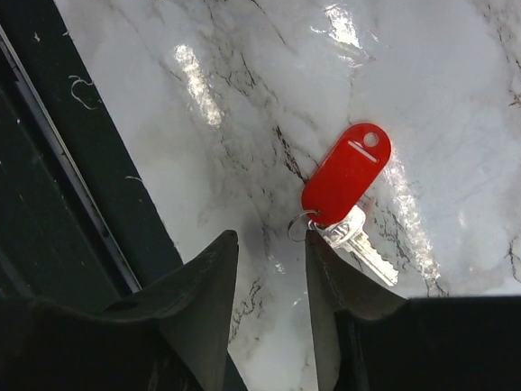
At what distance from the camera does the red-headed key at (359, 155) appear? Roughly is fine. 15 cm
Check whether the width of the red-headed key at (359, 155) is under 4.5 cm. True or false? true
